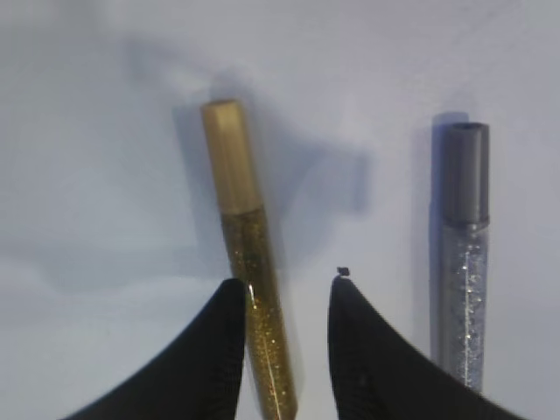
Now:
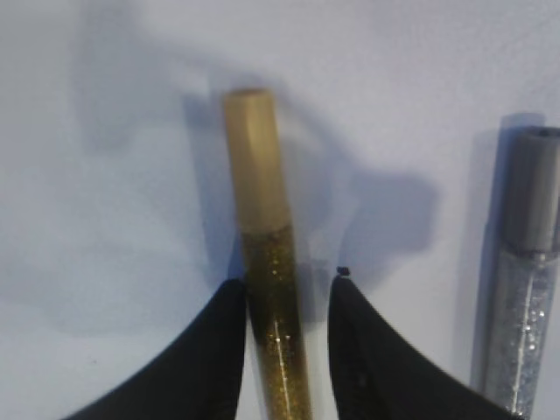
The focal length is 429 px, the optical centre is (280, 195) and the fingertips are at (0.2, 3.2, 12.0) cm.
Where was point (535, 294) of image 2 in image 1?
[471, 259]
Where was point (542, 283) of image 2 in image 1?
[476, 250]
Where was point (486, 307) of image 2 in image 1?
[436, 275]
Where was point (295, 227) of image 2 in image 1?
[266, 208]
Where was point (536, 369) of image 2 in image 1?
[481, 325]
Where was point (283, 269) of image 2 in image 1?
[255, 243]
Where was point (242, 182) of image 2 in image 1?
[221, 175]
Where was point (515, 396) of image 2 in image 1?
[466, 351]
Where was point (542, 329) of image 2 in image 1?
[482, 289]
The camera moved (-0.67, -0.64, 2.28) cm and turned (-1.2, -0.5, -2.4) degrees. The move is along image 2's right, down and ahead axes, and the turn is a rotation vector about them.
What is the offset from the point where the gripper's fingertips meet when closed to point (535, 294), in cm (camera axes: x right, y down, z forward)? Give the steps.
Match in image 1: (471, 259)
Lens distortion: small
With the camera's turn undone = (471, 259) rotated by (1.2, 0.5, 2.4) degrees = (472, 258)
Disparity in x = 472 - 535 = -63 px
Pixels from centre = 472 - 280 = 192 px
Depth = (focal length · move right - pixels from centre · move ahead) / disparity = (429 · (-0.67) - 192 · 2.28) / (-63) = (-287.43 - 437.76) / (-63) = -725.19 / (-63) = 11.5 cm
Right of the camera = (x - centre x) · depth / focal length = (535 - 280) · 11.5 / 429 = 6.8 cm
Down from the camera = (y - centre y) · depth / focal length = (294 - 195) · 11.5 / 429 = 2.7 cm
Offset = (right, down, depth) - fingertips = (6.8, 2.7, 11.5) - (0.2, 3.2, 12.0) = (6.6, -0.5, -0.5) cm
Between the fingers? no
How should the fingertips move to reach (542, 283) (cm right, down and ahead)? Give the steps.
Match in image 1: (476, 250)
Lens distortion: small
With the camera's turn undone = (476, 250) rotated by (1.2, 0.5, 2.4) degrees = (478, 249)
Disparity in x = 478 - 542 = -64 px
Pixels from centre = 478 - 280 = 198 px
Depth = (focal length · move right - pixels from centre · move ahead) / disparity = (429 · (-0.67) - 198 · 2.28) / (-64) = (-287.43 - 451.44) / (-64) = -738.87 / (-64) = 11.5 cm
Right of the camera = (x - centre x) · depth / focal length = (542 - 280) · 11.5 / 429 = 7.0 cm
Down from the camera = (y - centre y) · depth / focal length = (283 - 195) · 11.5 / 429 = 2.4 cm
Offset = (right, down, depth) - fingertips = (7.0, 2.4, 11.5) - (0.2, 3.2, 12.0) = (6.8, -0.8, -0.5) cm
Between the fingers? no
